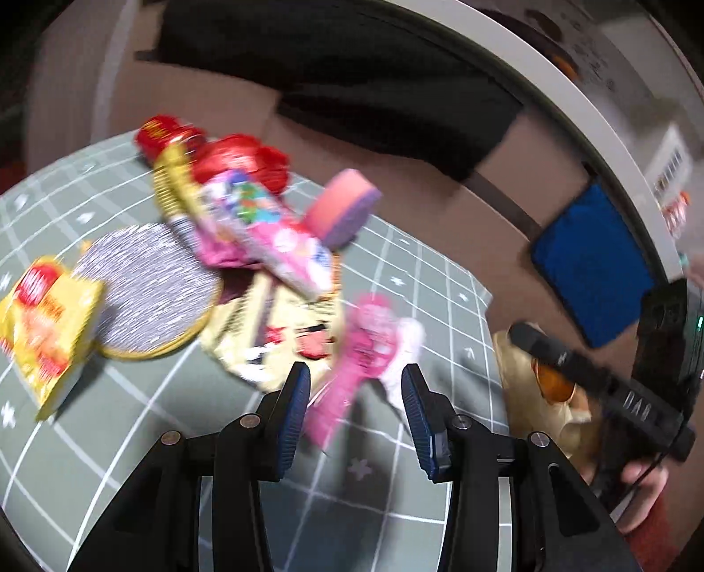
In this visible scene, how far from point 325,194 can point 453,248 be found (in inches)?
10.55

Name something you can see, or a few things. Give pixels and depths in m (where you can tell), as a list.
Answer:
- pink-and-purple sponge [349,206]: 0.198 m
- silver disc [148,282]: 0.139 m
- pink packet [273,237]: 0.169 m
- yellow packet [47,326]
- cream wrapper [282,340]: 0.161 m
- green grid cloth [131,441]

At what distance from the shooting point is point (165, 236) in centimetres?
15.8

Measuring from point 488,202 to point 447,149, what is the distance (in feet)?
0.35

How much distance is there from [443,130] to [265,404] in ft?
1.08

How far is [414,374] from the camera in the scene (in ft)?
0.34

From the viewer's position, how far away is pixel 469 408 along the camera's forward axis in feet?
0.67

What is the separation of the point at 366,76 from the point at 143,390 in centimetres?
39.0

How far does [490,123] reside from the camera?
264 millimetres

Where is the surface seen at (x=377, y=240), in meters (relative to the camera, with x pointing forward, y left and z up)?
(0.333, -0.032, 0.057)

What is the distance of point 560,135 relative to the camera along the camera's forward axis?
10.05 inches

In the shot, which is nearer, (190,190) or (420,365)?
(190,190)

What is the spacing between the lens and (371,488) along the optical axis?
12.3 centimetres

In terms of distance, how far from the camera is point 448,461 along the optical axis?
0.06 meters

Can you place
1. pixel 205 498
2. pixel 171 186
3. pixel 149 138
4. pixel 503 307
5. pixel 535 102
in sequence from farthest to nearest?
1. pixel 503 307
2. pixel 535 102
3. pixel 149 138
4. pixel 171 186
5. pixel 205 498

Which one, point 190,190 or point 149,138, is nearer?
point 190,190

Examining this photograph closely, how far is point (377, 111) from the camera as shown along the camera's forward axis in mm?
294

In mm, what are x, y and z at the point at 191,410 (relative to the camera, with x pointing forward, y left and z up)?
(111, 82, -63)
